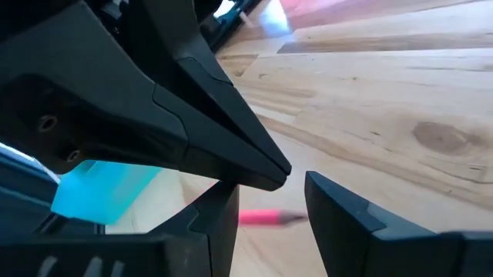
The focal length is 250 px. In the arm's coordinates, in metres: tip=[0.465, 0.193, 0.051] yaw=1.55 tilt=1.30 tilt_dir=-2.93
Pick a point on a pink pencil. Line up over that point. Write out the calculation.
Pink pencil: at (254, 218)
Spot straight below the gripper: (276, 181)
Error right in the picture ~ -0.056 m
Error up in the picture ~ 0.028 m, after correcting for the viewing angle (in raw pixels, the point is below the landing spot)
Picture right, in the arm's axes = (cos(yaw), sin(yaw)) = (cos(1.55), sin(1.55)) = (0.021, 1.000)
Picture up, in the arm's axes = (-sin(yaw), cos(yaw)) = (-1.000, 0.021)
Move = error right * picture right + error up * picture up = -0.056 * (0.021, 1.000) + 0.028 * (-1.000, 0.021) = (-0.029, -0.055) m
New position = tip + move = (0.465, 0.193) + (-0.029, -0.055) = (0.436, 0.138) m
Distance to move = sqrt((-0.029)**2 + (-0.055)**2) = 0.062 m
Already lined up (within 0.02 m)? 0.062 >= 0.02, so no
